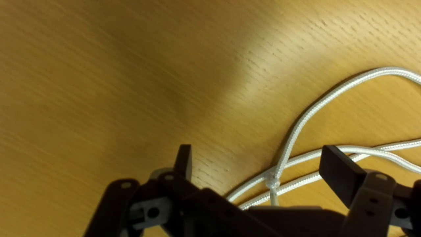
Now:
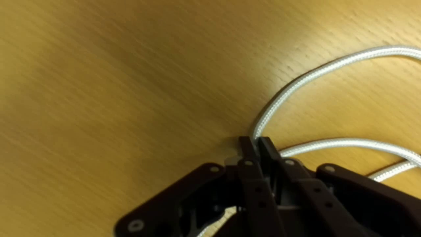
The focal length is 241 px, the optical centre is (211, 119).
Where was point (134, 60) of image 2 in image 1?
[120, 64]
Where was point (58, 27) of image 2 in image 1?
[43, 31]
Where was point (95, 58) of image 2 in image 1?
[83, 61]
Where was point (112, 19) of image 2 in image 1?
[98, 23]
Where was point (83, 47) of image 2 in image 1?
[69, 51]
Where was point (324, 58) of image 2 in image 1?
[296, 62]
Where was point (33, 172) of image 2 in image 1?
[26, 171]
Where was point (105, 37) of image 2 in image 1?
[91, 41]
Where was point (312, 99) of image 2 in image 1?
[285, 99]
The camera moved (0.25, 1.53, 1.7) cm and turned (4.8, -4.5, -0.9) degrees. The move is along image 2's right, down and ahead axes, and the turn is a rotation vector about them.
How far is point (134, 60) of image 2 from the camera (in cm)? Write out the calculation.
Same point in image 1: (120, 64)
Lens distortion: small
With the camera's turn undone = (120, 64) rotated by (-4.8, 4.5, 0.9) degrees = (143, 85)
Disparity in y = 85 - 60 = 25 px
Pixels from centre = 85 - 119 = -34 px
Depth = (focal length * move down - pixels from centre * move ahead) / disparity = (241 * 1.53 - (-34) * 1.7) / 25 = (368.73 - (-57.8)) / 25 = 426.53 / 25 = 17.1 cm
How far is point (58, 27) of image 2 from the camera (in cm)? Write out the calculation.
Same point in image 1: (43, 31)
Lens distortion: small
With the camera's turn undone = (43, 31) rotated by (-4.8, 4.5, 0.9) degrees = (75, 55)
Disparity in y = 55 - 27 = 28 px
Pixels from centre = 55 - 119 = -64 px
Depth = (focal length * move down - pixels from centre * move ahead) / disparity = (241 * 1.53 - (-64) * 1.7) / 28 = (368.73 - (-108.8)) / 28 = 477.53 / 28 = 17.1 cm
